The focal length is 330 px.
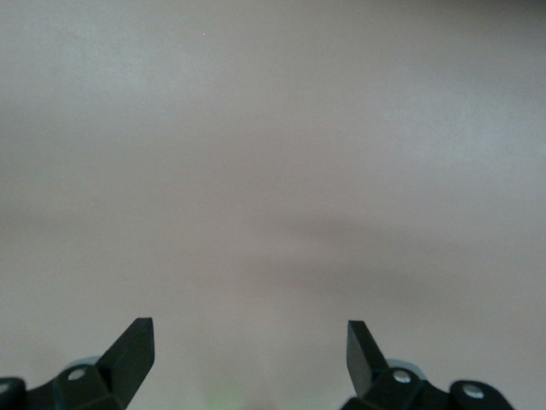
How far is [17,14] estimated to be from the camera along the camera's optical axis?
18.37 inches

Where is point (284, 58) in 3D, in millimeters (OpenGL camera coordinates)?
(14, 229, -511)

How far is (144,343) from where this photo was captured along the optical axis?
13.8 centimetres

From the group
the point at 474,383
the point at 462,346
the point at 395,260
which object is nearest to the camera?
the point at 474,383

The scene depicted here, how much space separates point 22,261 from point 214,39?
480mm

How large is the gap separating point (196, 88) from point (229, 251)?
0.895 feet

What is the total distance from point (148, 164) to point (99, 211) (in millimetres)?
115

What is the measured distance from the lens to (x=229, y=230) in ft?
1.861

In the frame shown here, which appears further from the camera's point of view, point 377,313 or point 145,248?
point 377,313

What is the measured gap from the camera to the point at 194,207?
0.552 meters

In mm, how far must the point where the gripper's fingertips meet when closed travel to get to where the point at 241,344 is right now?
501

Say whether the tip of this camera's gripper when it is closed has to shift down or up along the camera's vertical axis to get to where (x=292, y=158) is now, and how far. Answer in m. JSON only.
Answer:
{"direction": "up", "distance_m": 0.139}

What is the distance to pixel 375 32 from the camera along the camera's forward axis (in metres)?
0.514

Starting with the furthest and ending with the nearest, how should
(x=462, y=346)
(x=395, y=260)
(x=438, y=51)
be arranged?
(x=462, y=346)
(x=395, y=260)
(x=438, y=51)

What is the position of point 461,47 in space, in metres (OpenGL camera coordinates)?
(0.303, 0.258, -0.531)

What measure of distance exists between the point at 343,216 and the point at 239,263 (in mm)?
201

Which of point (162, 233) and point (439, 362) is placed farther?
point (439, 362)

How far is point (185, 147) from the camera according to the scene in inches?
20.83

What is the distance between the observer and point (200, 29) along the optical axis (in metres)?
0.491

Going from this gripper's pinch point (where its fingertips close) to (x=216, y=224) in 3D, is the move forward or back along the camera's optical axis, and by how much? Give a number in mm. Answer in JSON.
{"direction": "forward", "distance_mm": 398}

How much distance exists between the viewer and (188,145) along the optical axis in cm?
52.9

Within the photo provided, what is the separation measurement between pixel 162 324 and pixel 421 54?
63.9 centimetres

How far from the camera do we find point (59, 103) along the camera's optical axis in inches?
19.58

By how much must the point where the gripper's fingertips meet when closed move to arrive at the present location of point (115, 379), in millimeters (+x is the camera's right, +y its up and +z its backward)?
(-45, -1, 50)

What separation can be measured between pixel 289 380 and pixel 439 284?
1.139ft

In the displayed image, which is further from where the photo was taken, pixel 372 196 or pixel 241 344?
pixel 241 344

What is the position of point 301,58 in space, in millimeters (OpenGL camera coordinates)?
(41, 230, -513)
